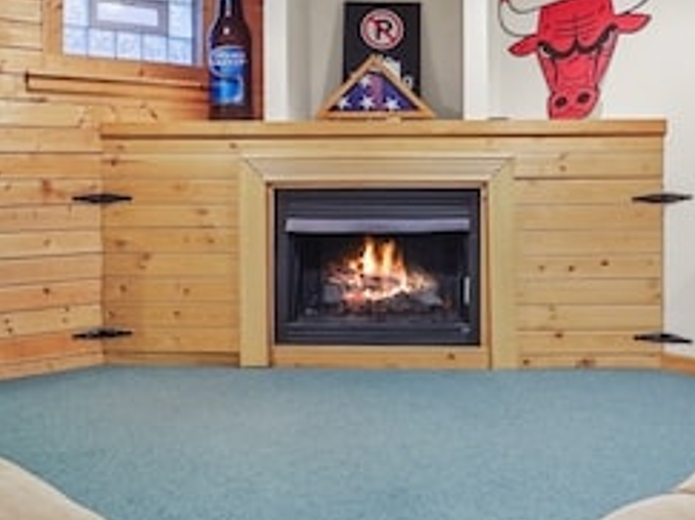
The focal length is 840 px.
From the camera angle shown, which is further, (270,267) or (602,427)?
(270,267)

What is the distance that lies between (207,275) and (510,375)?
172 centimetres

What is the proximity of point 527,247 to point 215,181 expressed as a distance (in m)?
1.73

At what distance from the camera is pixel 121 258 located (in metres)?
4.80

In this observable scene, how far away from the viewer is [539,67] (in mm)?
4956

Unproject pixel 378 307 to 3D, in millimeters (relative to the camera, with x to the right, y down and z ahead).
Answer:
(194, 252, 4804)

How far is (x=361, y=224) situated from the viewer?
454 cm

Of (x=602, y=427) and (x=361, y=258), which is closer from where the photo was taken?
(x=602, y=427)

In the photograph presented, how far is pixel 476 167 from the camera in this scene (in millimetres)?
4414

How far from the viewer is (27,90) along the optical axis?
4.51 m

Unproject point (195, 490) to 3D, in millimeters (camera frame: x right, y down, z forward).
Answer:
(-476, 730, 2834)

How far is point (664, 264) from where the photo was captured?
435 cm

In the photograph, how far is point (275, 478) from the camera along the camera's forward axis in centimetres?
292

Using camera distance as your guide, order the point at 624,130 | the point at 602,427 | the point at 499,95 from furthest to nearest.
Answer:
the point at 499,95
the point at 624,130
the point at 602,427

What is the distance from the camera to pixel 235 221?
464 centimetres

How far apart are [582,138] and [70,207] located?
279cm

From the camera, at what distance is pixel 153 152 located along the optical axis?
471 cm

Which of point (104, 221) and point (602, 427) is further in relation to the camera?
point (104, 221)

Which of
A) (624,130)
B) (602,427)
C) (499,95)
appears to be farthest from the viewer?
(499,95)

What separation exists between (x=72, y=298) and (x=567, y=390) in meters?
2.67

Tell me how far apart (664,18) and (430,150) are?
145cm

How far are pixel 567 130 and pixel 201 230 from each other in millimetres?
2056

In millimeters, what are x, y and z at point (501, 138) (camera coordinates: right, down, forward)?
(831, -654, 4386)
